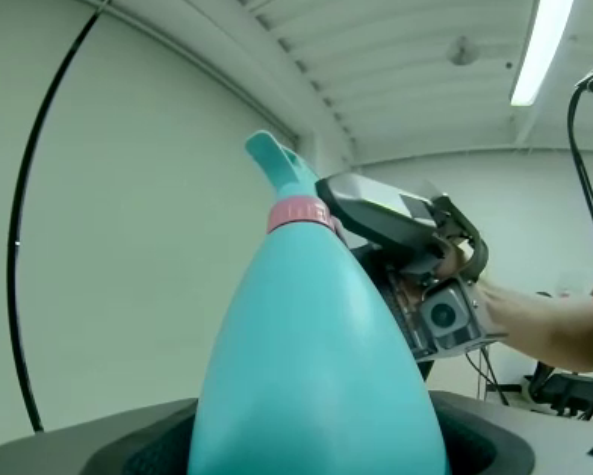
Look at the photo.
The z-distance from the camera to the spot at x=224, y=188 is 55.8 in.
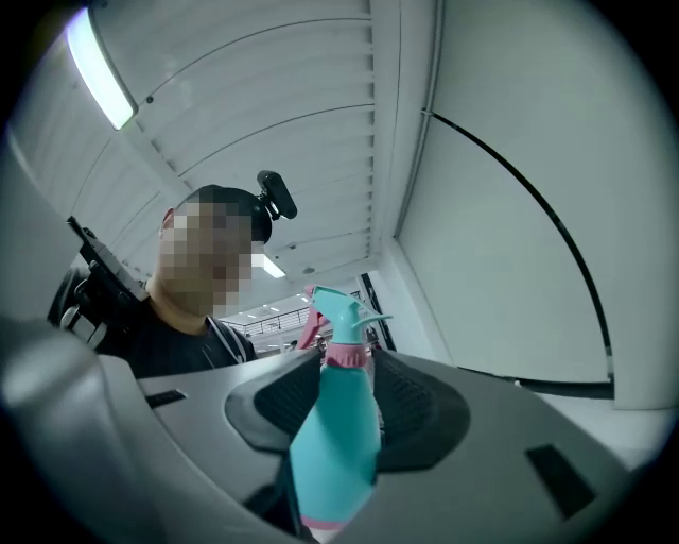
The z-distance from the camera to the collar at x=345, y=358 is 4.1 in.
